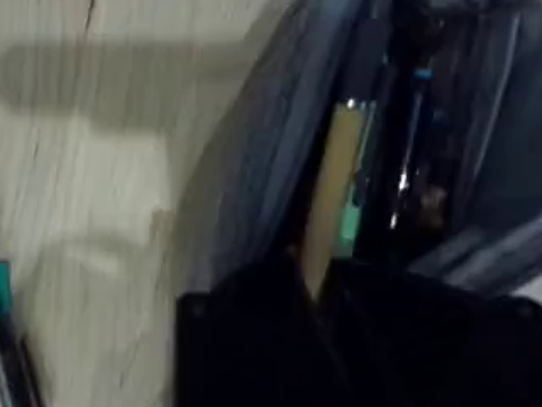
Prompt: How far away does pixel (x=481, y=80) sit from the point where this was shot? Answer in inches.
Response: ~9.5 inches

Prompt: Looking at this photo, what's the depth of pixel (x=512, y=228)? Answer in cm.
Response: ~23.1 centimeters

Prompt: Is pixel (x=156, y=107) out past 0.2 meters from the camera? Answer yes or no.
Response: Yes

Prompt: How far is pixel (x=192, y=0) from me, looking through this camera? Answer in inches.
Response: ~10.2 inches

